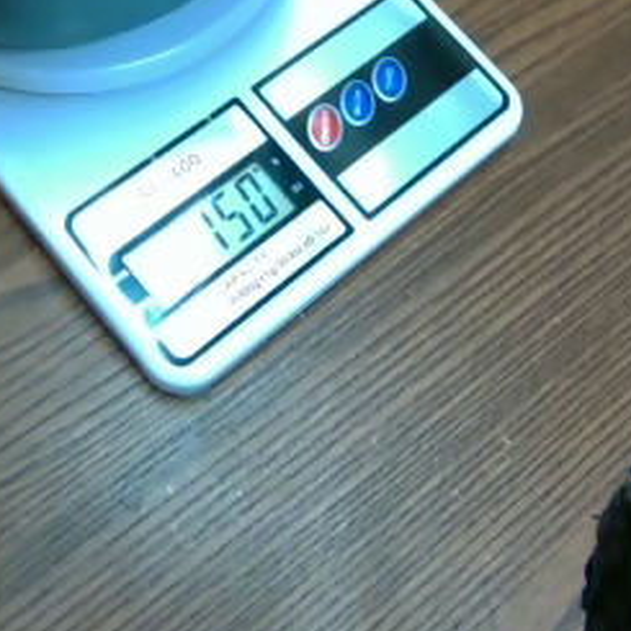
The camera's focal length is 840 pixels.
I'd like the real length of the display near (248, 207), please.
2.0 inches
